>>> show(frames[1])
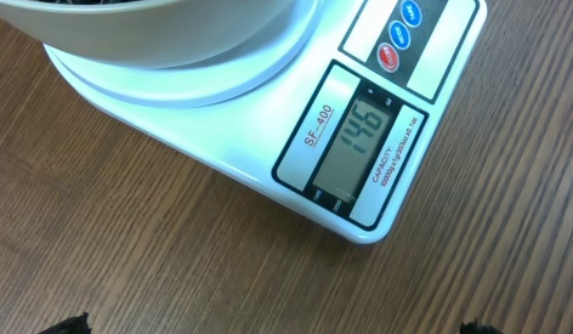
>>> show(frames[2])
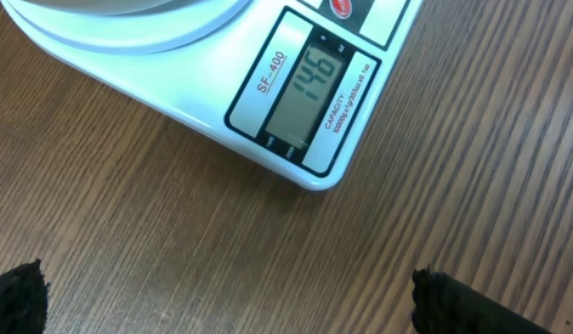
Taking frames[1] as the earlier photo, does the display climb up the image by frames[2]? yes
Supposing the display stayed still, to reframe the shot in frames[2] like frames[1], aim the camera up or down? up
